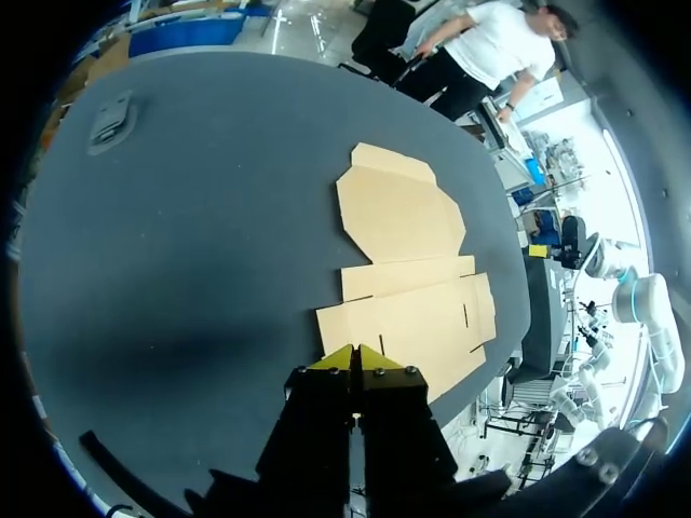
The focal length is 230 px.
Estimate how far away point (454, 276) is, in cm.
36.3
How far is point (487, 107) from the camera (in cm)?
98.5
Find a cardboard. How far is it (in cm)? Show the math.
Pixel: (390, 277)
Edge pixels: (406, 262), (410, 290)
Span in pixels = √((410 − 406)² + (290 − 262)²) = 28 px
Real span ≈ 3.8 cm
Depth = focal length × real span / span in pixels = 230 × 3.8 / 28 = 31.2 cm
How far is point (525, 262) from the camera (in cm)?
95.2
